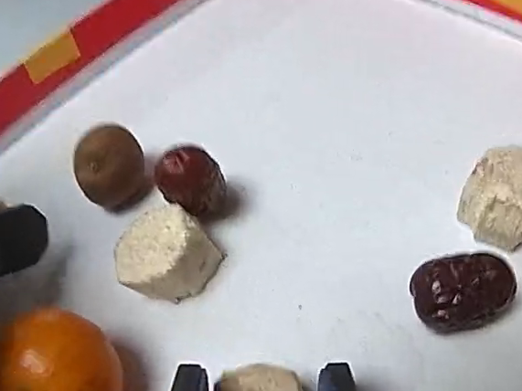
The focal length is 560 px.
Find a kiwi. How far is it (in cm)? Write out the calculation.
Pixel: (110, 169)
Endpoints: (91, 129), (129, 205)
Apparent span = √((129 - 91)² + (205 - 129)²) = 85 px
Physical span ≈ 2.8 cm
Distance = focal length × physical span / apparent span = 560 × 2.8 / 85 = 18.4 cm
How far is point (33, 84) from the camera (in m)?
0.22
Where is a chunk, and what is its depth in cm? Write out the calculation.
Pixel: (165, 255)
Endpoints: (128, 227), (203, 288)
Apparent span = √((203 - 128)² + (288 - 227)²) = 97 px
Physical span ≈ 2.8 cm
Distance = focal length × physical span / apparent span = 560 × 2.8 / 97 = 16.2 cm
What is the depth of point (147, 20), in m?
0.24
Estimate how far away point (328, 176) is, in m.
0.18
